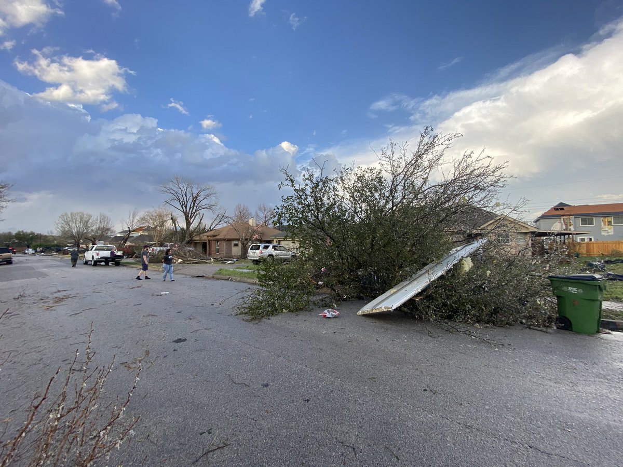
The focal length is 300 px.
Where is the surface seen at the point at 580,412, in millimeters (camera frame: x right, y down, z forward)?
(2614, 1740, 2898)

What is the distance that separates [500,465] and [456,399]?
0.89 meters

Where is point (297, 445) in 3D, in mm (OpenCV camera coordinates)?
(-110, 1696, 2383)

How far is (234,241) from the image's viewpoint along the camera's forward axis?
38.0m

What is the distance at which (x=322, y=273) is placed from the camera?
314 inches

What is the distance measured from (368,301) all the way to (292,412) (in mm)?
5224

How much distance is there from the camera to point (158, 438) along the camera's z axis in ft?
8.12

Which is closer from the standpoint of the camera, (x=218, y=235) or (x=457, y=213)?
(x=457, y=213)

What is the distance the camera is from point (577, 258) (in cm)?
802

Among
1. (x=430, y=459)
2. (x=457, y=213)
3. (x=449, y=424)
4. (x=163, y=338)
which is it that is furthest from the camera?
(x=457, y=213)

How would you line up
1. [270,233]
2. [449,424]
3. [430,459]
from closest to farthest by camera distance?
[430,459] → [449,424] → [270,233]

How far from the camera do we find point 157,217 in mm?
39438

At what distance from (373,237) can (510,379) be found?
4108 millimetres

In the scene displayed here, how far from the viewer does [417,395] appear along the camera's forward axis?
3131 mm

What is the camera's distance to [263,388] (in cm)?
331

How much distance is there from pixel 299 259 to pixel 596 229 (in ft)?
180

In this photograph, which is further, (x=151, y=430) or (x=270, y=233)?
(x=270, y=233)

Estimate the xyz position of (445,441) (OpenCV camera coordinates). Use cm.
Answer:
(109, 170, 243)

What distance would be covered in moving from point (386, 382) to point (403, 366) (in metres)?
0.58

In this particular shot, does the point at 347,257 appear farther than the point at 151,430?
Yes

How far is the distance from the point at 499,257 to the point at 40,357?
29.3 ft

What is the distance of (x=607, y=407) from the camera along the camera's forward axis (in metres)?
3.00

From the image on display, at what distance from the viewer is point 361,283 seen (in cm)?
797
